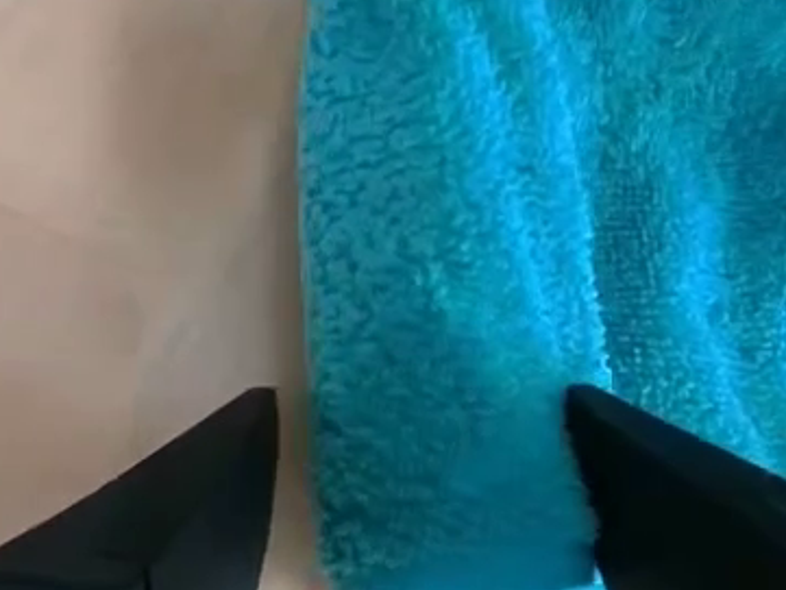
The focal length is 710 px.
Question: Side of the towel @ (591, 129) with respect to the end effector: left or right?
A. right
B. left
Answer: A

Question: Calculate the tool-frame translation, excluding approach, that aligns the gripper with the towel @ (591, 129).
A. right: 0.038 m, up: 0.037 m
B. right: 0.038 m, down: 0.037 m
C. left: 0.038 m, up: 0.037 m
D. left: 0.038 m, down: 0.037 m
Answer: A

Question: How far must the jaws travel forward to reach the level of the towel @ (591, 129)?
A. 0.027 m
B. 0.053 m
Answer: B

